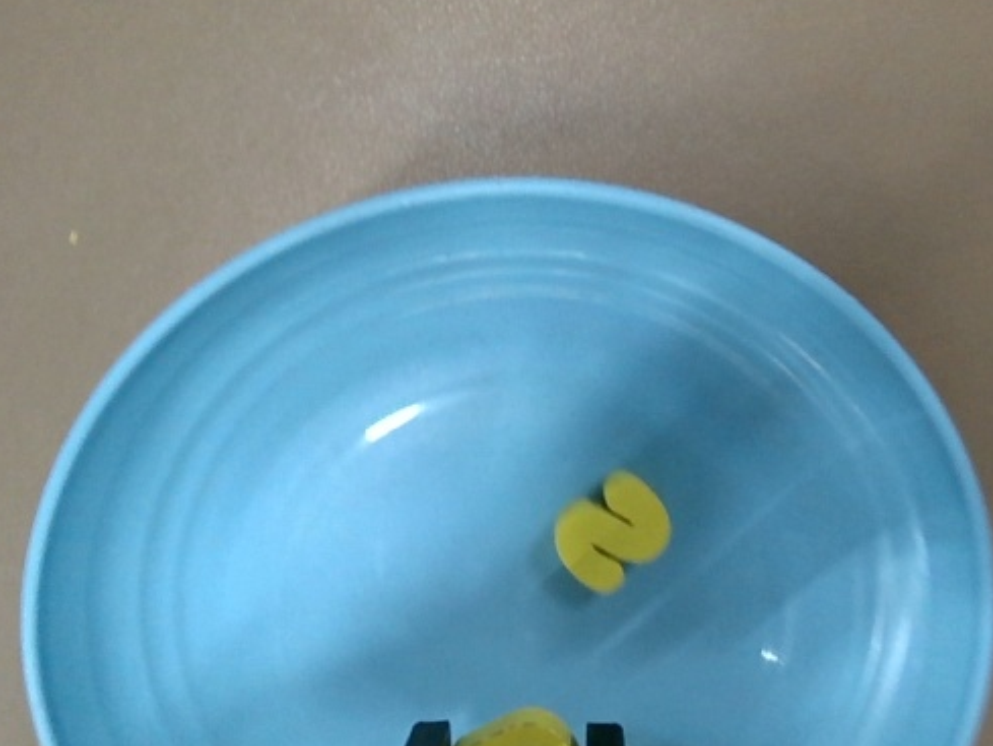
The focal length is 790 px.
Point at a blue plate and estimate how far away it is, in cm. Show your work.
Position in the image: (214, 584)
Opposite edges: (34, 524), (989, 534)
Apparent size = sqrt((989 - 34)**2 + (534 - 524)**2) = 955 px
Physical size ~ 18.6 cm
Distance from the camera = focal length * physical size / apparent size = 790 * 18.6 / 955 = 15.4 cm
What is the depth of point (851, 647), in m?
0.179
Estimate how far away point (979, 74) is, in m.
0.157
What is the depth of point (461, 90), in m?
0.153
